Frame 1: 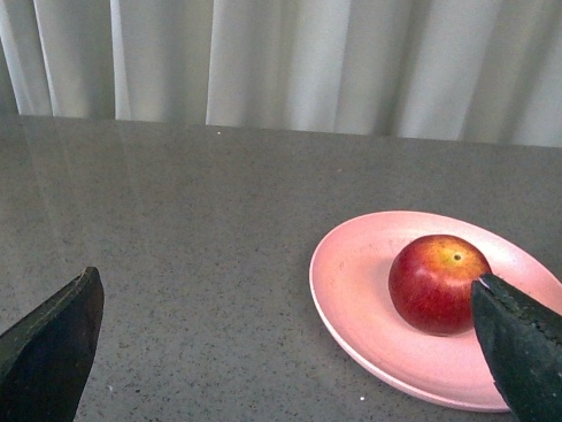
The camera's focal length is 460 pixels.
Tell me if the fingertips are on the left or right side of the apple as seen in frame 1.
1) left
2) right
1
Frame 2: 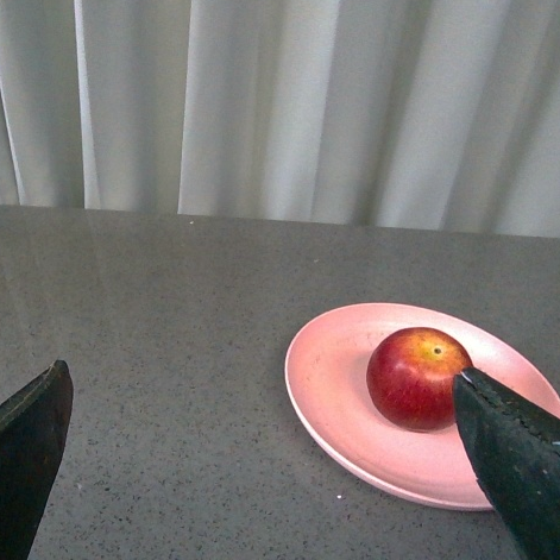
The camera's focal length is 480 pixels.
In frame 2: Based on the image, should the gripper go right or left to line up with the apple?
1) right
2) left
1
